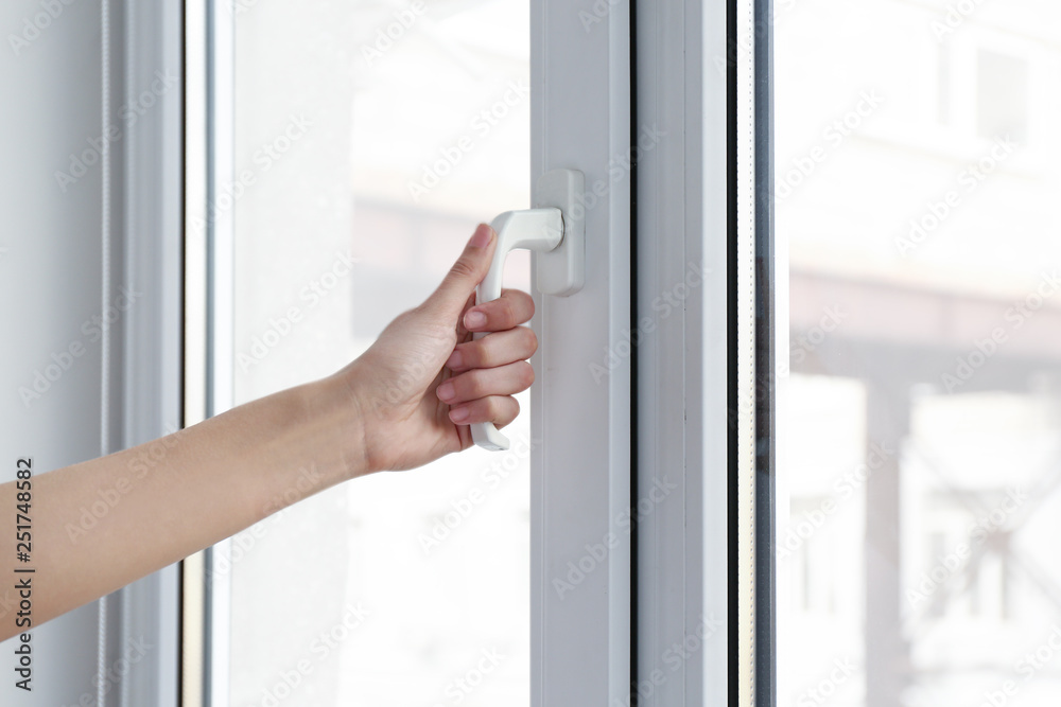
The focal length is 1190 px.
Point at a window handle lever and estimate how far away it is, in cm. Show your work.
Pixel: (550, 254)
Endpoints: (480, 445), (567, 170)
Size in the image = √((567 − 480)² + (445 − 170)²) = 288 px
Actual size ≈ 15.5 cm
Depth = focal length × actual size / size in the image = 1190 × 15.5 / 288 = 64.0 cm
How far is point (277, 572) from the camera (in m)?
0.92
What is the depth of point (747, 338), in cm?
60.5
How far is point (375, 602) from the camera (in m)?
0.81
